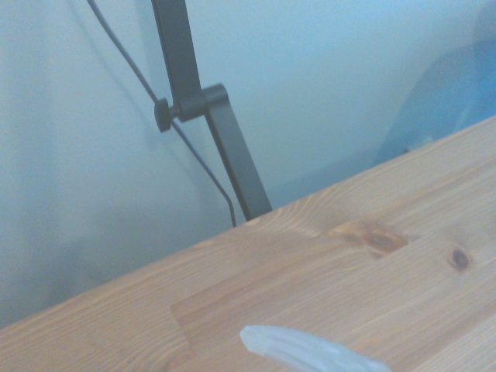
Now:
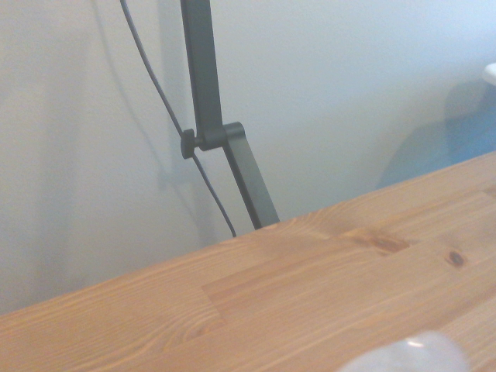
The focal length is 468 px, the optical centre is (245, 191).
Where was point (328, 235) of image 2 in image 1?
[317, 232]
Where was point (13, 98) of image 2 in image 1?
out of view
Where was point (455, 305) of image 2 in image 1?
[452, 323]
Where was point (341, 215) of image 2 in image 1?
[334, 203]
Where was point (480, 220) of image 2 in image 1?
[493, 204]
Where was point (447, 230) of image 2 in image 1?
[454, 219]
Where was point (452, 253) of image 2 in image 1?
[456, 252]
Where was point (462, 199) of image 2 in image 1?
[475, 175]
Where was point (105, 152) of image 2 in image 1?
[82, 114]
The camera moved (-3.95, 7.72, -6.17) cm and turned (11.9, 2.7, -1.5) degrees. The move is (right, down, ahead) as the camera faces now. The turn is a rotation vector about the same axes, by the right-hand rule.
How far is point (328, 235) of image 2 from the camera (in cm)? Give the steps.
Match in image 1: (317, 232)
Lens distortion: small
Without the rotation = (317, 232) rotated by (-11.9, -2.7, 1.5) degrees = (295, 334)
Shift in y = 334 − 235 = 99 px
Pixels from centre = 334 − 191 = 143 px
Depth = (focal length × move down − pixels from centre × move ahead) / shift = (468 × 7.72 − 143 × (-6.17)) / 99 = (3612.96 − (-882.31)) / 99 = 4495.27 / 99 = 45.4 cm
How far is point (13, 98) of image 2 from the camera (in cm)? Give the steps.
Match in image 1: out of view, so can't triangulate
Estimated depth ≈ 57.4 cm
